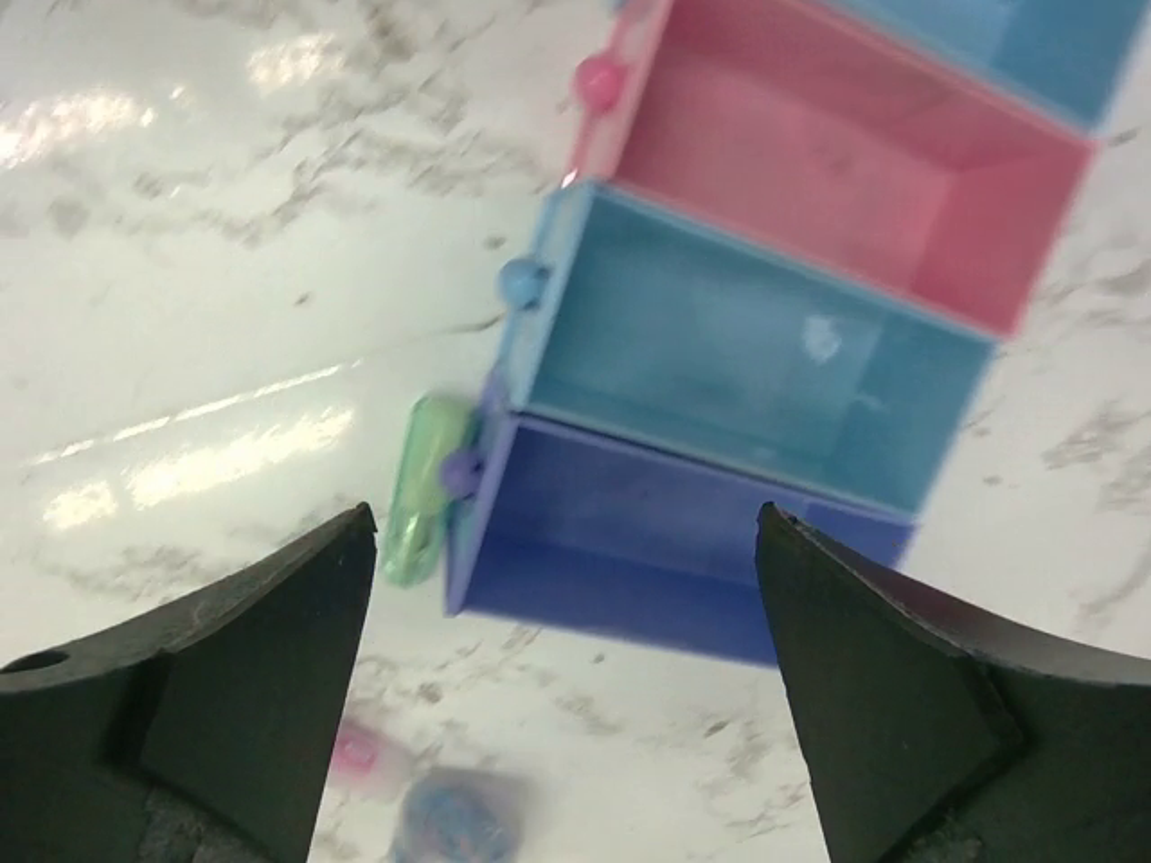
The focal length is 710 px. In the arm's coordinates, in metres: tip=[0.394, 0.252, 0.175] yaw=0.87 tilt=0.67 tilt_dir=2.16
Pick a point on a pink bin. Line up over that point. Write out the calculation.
Pink bin: pixel (774, 121)
Where the gripper would land: (505, 433)
Offset right in the picture ≈ 0.122 m
Offset up in the picture ≈ 0.115 m
Picture right, in the arm's axes = (cos(yaw), sin(yaw)) = (cos(0.87), sin(0.87)) = (0.645, 0.764)
Picture up, in the arm's axes = (-sin(yaw), cos(yaw)) = (-0.764, 0.645)
Move = offset right × picture right + offset up × picture up = 0.122 × (0.645, 0.764) + 0.115 × (-0.764, 0.645) = (-0.009, 0.167) m
Goal = tip + move = (0.394, 0.252) + (-0.009, 0.167) = (0.385, 0.419) m
Length of the move = √((-0.009)² + 0.167²) = 0.167 m
Lined up before the move (within 0.02 m)? 0.167 ≥ 0.02, so no
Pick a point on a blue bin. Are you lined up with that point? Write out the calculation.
Blue bin: pixel (666, 333)
Where the gripper would land: (505, 433)
Offset right in the picture ≈ 0.079 m
Offset up in the picture ≈ 0.027 m
Picture right, in the arm's axes = (cos(yaw), sin(yaw)) = (cos(0.87), sin(0.87)) = (0.645, 0.764)
Picture up, in the arm's axes = (-sin(yaw), cos(yaw)) = (-0.764, 0.645)
Move = offset right × picture right + offset up × picture up = 0.079 × (0.645, 0.764) + 0.027 × (-0.764, 0.645) = (0.030, 0.078) m
Goal = tip + move = (0.394, 0.252) + (0.030, 0.078) = (0.424, 0.330) m
Length of the move = √(0.030² + 0.078²) = 0.084 m
Lined up (within 0.02 m)? 0.084 ≥ 0.02, so no
